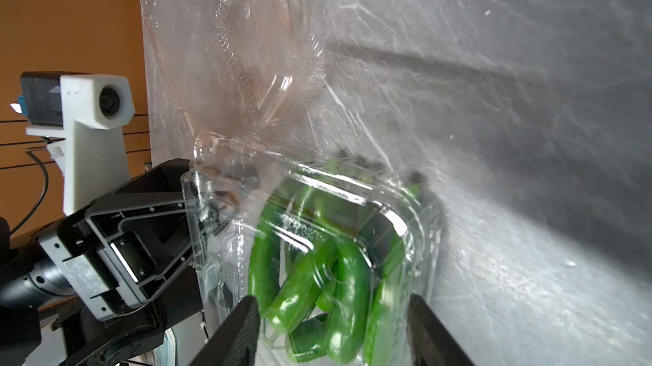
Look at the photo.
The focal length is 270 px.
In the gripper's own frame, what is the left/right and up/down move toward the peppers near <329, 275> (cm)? left 0.2 centimetres, then down 2.7 centimetres
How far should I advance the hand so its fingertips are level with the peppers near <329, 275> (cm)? about 3.9 centimetres
